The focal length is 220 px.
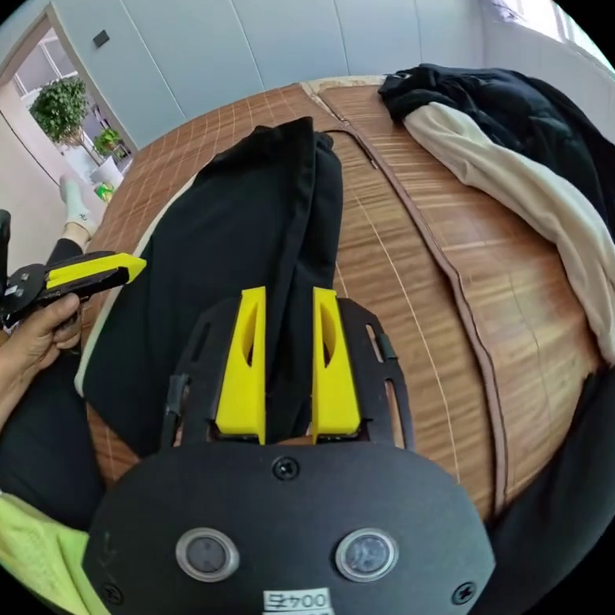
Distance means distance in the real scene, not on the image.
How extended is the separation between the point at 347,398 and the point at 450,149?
1.434 ft

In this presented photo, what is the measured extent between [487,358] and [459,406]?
0.191ft

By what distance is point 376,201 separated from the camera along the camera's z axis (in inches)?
12.03

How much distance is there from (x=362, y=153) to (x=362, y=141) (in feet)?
0.169

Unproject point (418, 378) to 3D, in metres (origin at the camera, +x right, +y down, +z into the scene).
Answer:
(0.114, 0.072, 0.205)

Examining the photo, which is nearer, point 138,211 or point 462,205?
point 462,205

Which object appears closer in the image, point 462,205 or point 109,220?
point 462,205

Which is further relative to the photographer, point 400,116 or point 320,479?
point 400,116

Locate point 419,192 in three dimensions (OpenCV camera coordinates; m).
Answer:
(0.179, -0.179, 0.299)

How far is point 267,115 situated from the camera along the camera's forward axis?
542mm

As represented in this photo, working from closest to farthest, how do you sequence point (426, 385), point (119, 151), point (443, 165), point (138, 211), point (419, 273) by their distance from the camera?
point (426, 385) → point (419, 273) → point (443, 165) → point (138, 211) → point (119, 151)

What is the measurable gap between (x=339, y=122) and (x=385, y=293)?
48.8cm

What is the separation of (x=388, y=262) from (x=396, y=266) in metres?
0.012

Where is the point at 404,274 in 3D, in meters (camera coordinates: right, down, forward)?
(0.118, -0.040, 0.253)

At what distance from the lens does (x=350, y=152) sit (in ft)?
1.212

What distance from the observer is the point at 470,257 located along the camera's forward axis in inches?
9.51

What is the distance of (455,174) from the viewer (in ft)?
0.981

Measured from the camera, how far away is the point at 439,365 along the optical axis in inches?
8.10

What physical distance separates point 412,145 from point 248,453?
1.769 ft

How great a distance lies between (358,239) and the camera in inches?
11.15

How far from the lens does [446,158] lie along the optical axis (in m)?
0.300

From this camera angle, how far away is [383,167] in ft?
1.093

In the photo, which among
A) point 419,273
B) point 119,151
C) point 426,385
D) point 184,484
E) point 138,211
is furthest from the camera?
point 119,151
